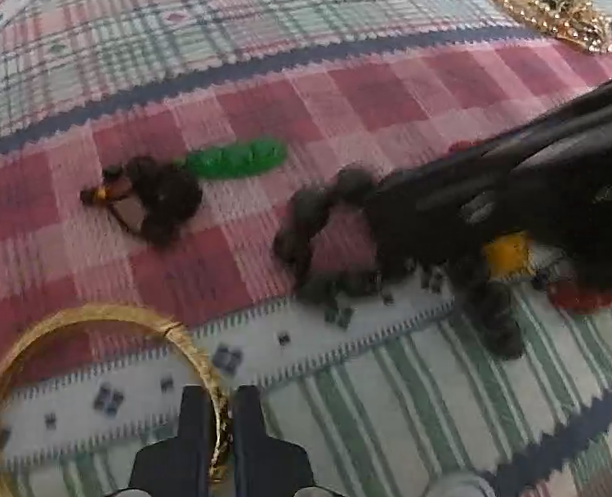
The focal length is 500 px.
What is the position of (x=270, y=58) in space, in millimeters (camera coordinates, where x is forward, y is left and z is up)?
(187, 12, 74)

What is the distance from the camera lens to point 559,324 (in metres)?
0.14

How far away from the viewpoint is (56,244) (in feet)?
0.45

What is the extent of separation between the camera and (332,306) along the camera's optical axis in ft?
0.45

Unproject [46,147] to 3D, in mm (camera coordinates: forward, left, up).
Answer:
(154, 87, 36)

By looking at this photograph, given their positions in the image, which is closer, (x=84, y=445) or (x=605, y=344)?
(x=84, y=445)

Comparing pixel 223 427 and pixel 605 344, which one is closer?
pixel 223 427

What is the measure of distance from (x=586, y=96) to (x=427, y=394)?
90 millimetres

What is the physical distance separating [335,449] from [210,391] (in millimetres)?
34

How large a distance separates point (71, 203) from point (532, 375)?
0.488 feet

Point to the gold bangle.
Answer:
[57,387]

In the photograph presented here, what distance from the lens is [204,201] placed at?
150 millimetres

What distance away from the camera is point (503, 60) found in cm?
21.0

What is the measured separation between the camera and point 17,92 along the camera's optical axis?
16.6cm

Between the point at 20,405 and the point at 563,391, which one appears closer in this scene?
the point at 20,405

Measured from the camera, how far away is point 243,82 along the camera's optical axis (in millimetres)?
178

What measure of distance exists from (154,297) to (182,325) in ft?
0.04

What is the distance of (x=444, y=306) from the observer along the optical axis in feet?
0.47
